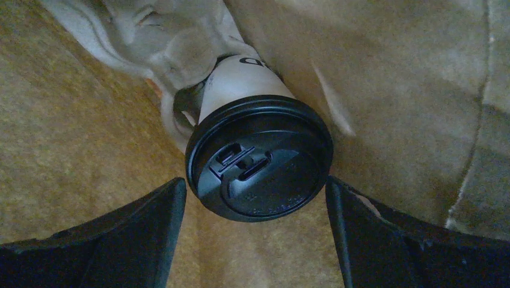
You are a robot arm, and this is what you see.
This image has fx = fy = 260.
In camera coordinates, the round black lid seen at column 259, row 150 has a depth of 5.5 in.
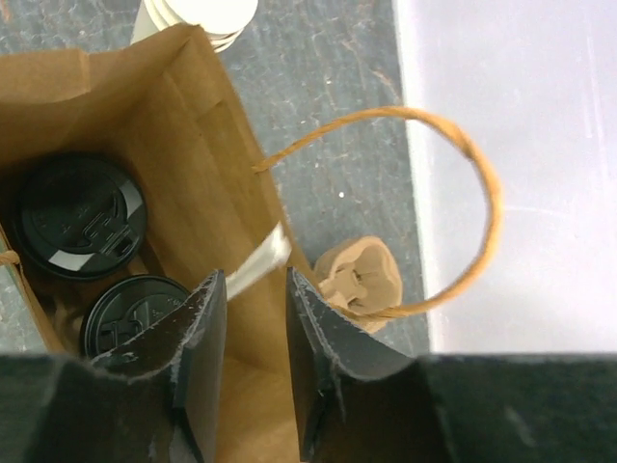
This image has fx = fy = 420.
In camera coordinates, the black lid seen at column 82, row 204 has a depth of 11.0 in.
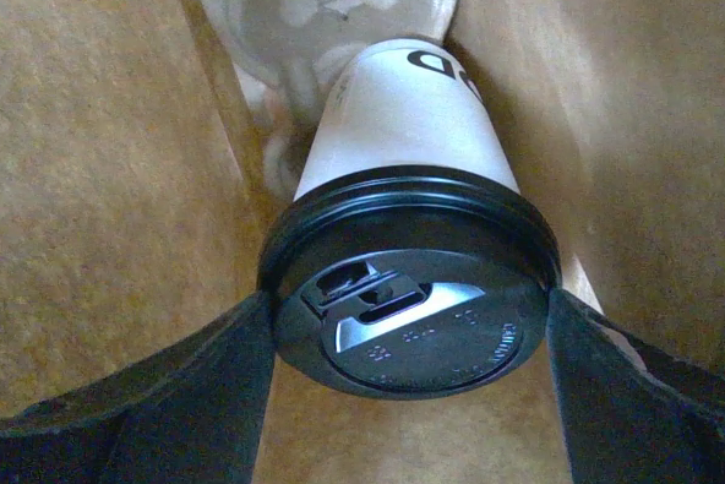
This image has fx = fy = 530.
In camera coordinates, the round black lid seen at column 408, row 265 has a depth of 4.6 in.
